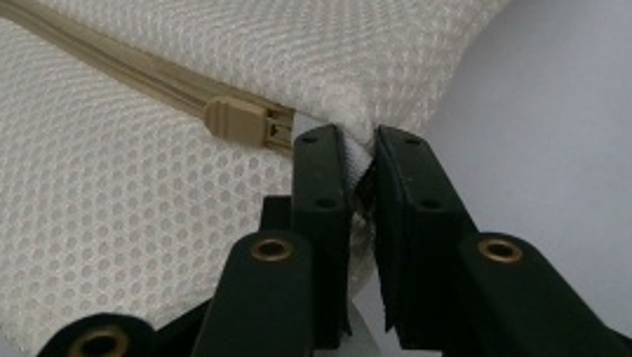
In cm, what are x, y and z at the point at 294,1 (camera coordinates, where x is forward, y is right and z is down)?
(14.5, -0.6, -5.1)

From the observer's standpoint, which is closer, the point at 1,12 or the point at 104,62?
the point at 104,62

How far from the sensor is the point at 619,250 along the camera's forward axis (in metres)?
0.139

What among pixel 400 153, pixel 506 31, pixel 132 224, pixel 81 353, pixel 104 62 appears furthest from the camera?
pixel 506 31

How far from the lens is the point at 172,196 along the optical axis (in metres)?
0.112

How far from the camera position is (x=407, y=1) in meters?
0.129

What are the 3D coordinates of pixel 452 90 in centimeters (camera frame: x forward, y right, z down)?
(17.2, 4.6, -3.0)

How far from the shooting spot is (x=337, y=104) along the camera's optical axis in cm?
9.9

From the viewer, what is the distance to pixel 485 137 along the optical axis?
16.1cm

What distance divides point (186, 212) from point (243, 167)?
1.6 centimetres

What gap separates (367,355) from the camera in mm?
81

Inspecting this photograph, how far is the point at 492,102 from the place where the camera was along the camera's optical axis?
16.8 centimetres

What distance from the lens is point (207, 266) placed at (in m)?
0.103

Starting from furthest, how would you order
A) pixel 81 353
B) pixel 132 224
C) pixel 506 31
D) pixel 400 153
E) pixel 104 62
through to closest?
pixel 506 31 → pixel 104 62 → pixel 132 224 → pixel 400 153 → pixel 81 353

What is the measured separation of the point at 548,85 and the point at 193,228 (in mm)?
129

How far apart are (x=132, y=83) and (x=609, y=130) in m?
0.145

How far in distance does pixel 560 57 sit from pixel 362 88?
4.34 inches

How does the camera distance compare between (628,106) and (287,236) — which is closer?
(287,236)

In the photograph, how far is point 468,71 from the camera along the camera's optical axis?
0.176 m

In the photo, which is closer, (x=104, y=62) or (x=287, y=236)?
(x=287, y=236)

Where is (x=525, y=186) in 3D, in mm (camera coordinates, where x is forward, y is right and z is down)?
(151, 62, 2)

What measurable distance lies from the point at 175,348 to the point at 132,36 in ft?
0.341
